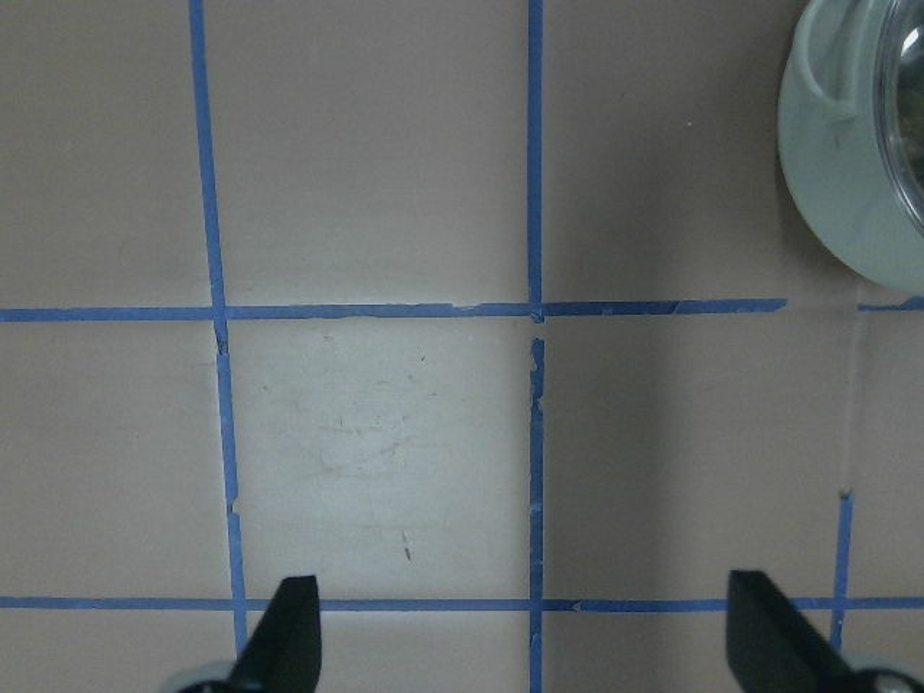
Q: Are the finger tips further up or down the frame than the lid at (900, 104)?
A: Down.
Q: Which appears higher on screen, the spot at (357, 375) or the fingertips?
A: The spot at (357, 375).
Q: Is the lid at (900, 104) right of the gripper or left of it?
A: Right.
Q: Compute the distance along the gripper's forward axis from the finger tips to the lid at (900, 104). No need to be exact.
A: About 22 centimeters.
